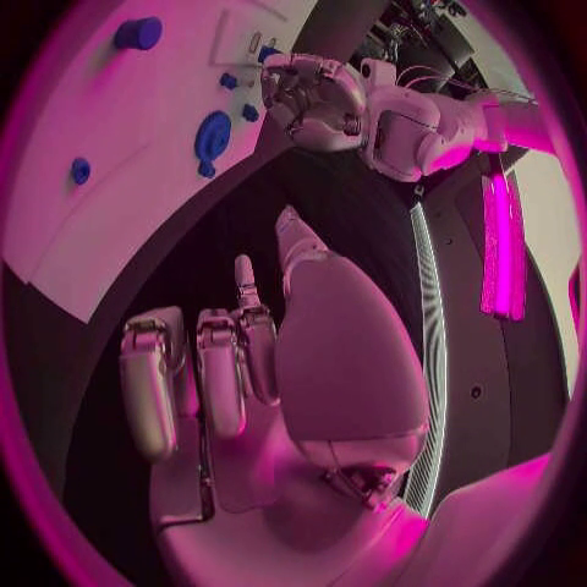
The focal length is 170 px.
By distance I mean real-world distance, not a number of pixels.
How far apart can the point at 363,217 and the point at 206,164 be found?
142.3cm

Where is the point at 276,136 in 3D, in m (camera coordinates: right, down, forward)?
(-0.033, -0.343, 0.373)

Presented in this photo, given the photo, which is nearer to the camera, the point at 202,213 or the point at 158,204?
the point at 158,204

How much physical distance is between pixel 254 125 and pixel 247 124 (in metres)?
0.03

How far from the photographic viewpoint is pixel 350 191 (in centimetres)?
134.7

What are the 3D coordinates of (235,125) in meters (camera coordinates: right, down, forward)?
(-0.084, -0.211, 0.199)

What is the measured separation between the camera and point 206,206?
0.29 m

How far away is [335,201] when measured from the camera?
1158mm

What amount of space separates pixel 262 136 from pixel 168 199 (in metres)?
0.25

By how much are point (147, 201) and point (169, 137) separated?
6.4 cm

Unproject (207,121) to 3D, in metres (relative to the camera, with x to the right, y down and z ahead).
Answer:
(-0.098, -0.165, 0.142)

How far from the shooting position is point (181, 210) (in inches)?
9.08

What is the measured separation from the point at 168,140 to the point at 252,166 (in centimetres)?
29.6

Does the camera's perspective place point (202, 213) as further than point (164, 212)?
Yes

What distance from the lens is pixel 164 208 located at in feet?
0.58

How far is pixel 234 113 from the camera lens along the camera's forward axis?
176 millimetres

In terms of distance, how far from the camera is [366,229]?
4.150ft

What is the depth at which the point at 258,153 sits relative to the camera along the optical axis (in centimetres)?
35.4

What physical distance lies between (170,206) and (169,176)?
1.72 inches

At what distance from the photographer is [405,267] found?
1455 millimetres
